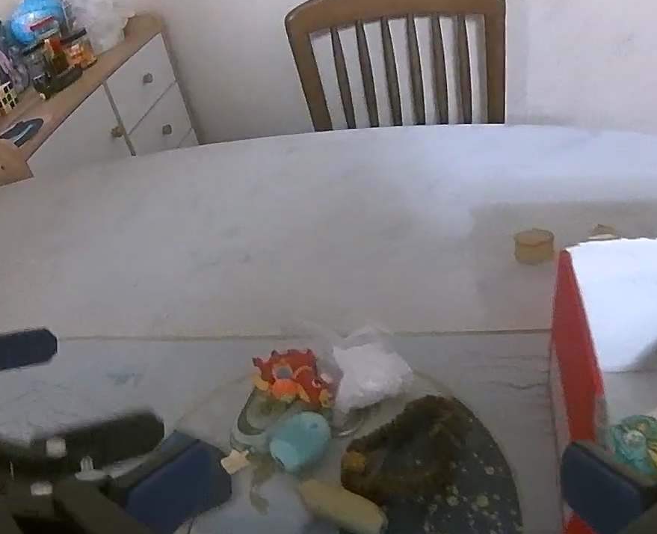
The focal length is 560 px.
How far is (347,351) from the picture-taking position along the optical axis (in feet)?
1.197

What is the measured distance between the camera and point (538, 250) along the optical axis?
409 mm

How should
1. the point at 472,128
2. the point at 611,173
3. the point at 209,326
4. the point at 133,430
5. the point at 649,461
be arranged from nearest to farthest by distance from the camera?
1. the point at 133,430
2. the point at 649,461
3. the point at 209,326
4. the point at 611,173
5. the point at 472,128

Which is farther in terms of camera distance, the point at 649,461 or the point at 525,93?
the point at 525,93

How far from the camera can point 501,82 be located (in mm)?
1113

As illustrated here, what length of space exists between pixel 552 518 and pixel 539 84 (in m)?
1.154

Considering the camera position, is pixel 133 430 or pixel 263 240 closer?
pixel 133 430

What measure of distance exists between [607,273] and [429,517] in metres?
0.167

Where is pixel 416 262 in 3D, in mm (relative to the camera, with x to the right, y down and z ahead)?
(70, -4, 442)

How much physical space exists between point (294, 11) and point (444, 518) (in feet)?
3.402

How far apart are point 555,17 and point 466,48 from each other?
225mm

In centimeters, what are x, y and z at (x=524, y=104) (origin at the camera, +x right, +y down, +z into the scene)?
(45.8, -39.8, 123.6)

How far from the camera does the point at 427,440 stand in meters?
0.320

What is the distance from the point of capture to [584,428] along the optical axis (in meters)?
0.218

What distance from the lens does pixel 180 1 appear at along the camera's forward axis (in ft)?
3.871

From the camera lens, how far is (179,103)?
1307mm

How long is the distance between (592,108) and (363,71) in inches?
21.96

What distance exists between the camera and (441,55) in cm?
113.9

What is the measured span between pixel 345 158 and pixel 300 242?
13.6cm

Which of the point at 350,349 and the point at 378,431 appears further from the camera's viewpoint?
the point at 350,349

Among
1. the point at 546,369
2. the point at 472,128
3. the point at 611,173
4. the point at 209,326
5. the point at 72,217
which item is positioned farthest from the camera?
the point at 72,217

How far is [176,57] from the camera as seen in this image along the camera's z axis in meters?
1.281

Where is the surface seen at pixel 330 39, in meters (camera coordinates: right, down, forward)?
(-0.004, -0.499, 1.149)
